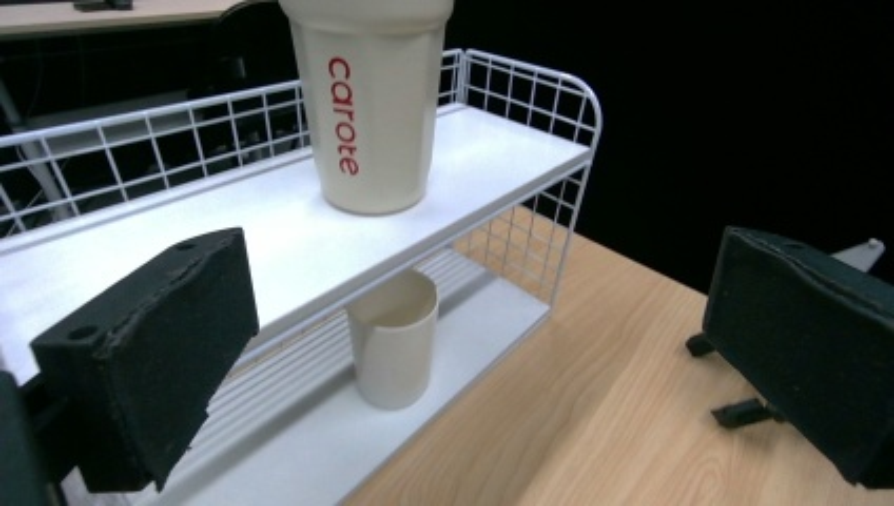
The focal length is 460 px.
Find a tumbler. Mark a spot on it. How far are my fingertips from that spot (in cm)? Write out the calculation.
Where the fingertips would meet: pixel (488, 261), depth ≈ 11.2 cm
Tumbler: pixel (395, 340), depth ≈ 33.4 cm
Ahead = object depth − fingertip depth = 33.4 − 11.2 = 22.2 cm
Right of the fingertips ≈ -4.8 cm
Down from the fingertips ≈ 6.2 cm
Straight-line distance = √(ahead² + right² + down²) = √(22.2² + (-4.8)² + 6.2²) = 23.5 cm
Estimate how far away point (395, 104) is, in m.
0.24
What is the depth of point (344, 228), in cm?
26.5
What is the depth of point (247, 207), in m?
0.28
